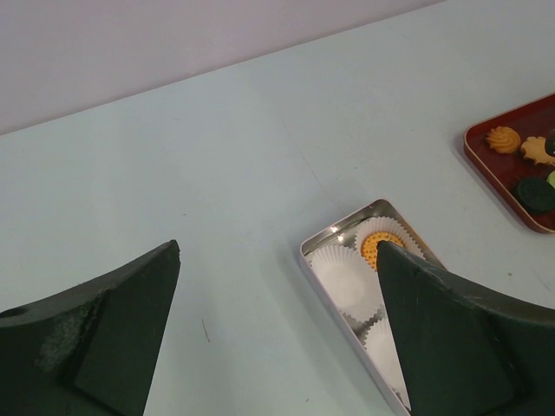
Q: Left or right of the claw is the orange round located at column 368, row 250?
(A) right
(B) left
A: A
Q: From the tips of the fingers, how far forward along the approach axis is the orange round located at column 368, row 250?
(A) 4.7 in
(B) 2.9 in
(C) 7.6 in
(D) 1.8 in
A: A
